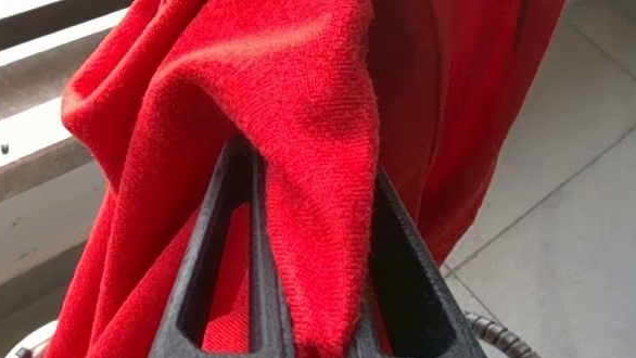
Do you think the surface at (537, 151) or the surface at (52, 157) is closer to the camera?
the surface at (52, 157)
For the log: distance between the surface at (52, 157) and the surface at (531, 124)? Roughly is fine.
86 cm
Please tell me the depth of the surface at (14, 330) as seen from the camera. Roughly is fine.
71 cm
Does the surface at (596, 176) appear deeper in the image than the surface at (1, 154)? Yes or no?
yes
Find the distance between the surface at (531, 124) and the camera. Roughly is fine.
119 cm
Find out if the surface at (577, 183) is farther than 170 cm from the camera
Yes or no?
no
What distance is there between the surface at (537, 151) and the surface at (14, 330)? Roughly is fine.
82 cm
